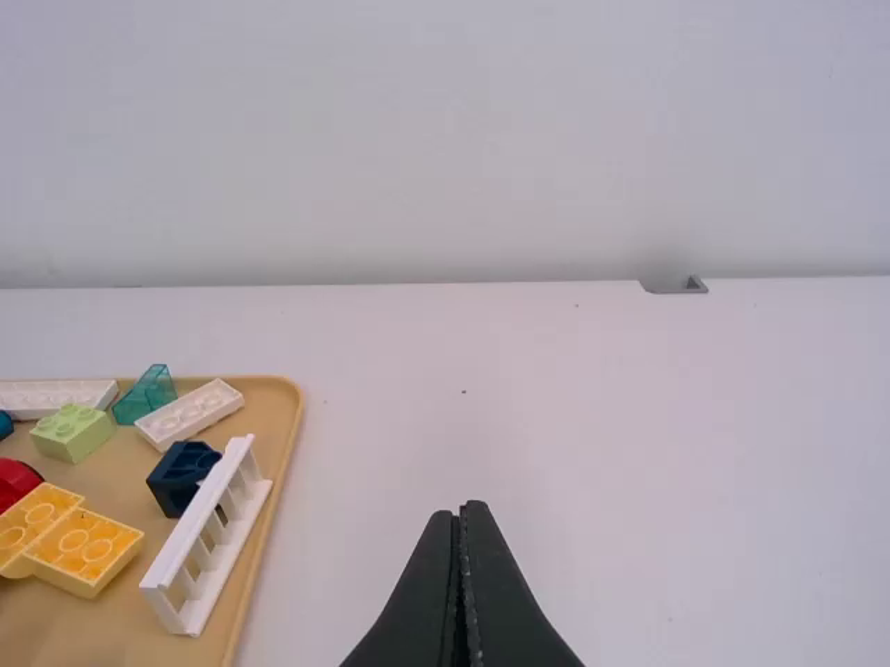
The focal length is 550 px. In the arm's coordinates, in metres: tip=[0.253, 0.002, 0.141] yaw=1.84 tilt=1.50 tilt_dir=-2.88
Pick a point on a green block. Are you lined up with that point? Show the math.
Green block: pixel (73, 434)
Spot straight below the gripper: below the picture
Gap right in the picture ≈ -0.246 m
Gap up in the picture ≈ 0.202 m
Picture right, in the arm's axes = (cos(yaw), sin(yaw)) = (cos(1.84), sin(1.84)) = (-0.266, 0.964)
Picture up, in the arm's axes = (-sin(yaw), cos(yaw)) = (-0.964, -0.266)
Move = gap right · picture right + gap up · picture up = -0.246 · (-0.266, 0.964) + 0.202 · (-0.964, -0.266) = (-0.129, -0.291) m
Target = tip + move = (0.253, 0.002) + (-0.129, -0.291) = (0.124, -0.289) m
Distance to move = √((-0.129)² + (-0.291)²) = 0.318 m
Lined up (within 0.02 m)? 0.318 ≥ 0.02, so no
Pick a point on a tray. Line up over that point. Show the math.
Tray: pixel (53, 628)
Spot straight below the gripper: below the picture
Gap right in the picture ≈ -0.196 m
Gap up in the picture ≈ 0.090 m
Picture right, in the arm's axes = (cos(yaw), sin(yaw)) = (cos(1.84), sin(1.84)) = (-0.266, 0.964)
Picture up, in the arm's axes = (-sin(yaw), cos(yaw)) = (-0.964, -0.266)
Move = gap right · picture right + gap up · picture up = -0.196 · (-0.266, 0.964) + 0.090 · (-0.964, -0.266) = (-0.035, -0.213) m
Target = tip + move = (0.253, 0.002) + (-0.035, -0.213) = (0.218, -0.211) m
Distance to move = √((-0.035)² + (-0.213)²) = 0.216 m
Lined up already (within 0.02 m)? 0.216 ≥ 0.02, so no
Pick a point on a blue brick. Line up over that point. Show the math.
Blue brick: pixel (189, 459)
Spot straight below the gripper: below the picture
Gap right in the picture ≈ -0.154 m
Gap up in the picture ≈ 0.168 m
Picture right, in the arm's axes = (cos(yaw), sin(yaw)) = (cos(1.84), sin(1.84)) = (-0.266, 0.964)
Picture up, in the arm's axes = (-sin(yaw), cos(yaw)) = (-0.964, -0.266)
Move = gap right · picture right + gap up · picture up = -0.154 · (-0.266, 0.964) + 0.168 · (-0.964, -0.266) = (-0.121, -0.193) m
Target = tip + move = (0.253, 0.002) + (-0.121, -0.193) = (0.132, -0.191) m
Distance to move = √((-0.121)² + (-0.193)²) = 0.228 m
Lined up already (within 0.02 m)? 0.228 ≥ 0.02, so no
